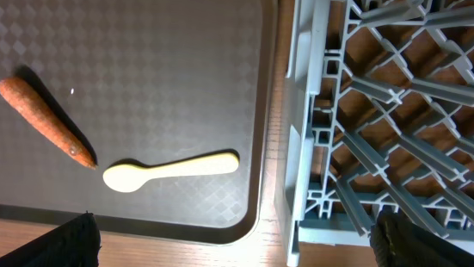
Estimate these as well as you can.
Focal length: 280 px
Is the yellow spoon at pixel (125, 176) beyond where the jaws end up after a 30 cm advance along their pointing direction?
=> no
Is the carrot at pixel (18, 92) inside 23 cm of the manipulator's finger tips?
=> no
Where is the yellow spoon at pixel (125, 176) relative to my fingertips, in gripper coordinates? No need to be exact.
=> 12 cm to the left / 11 cm down / 20 cm forward
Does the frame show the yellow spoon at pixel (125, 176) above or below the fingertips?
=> above
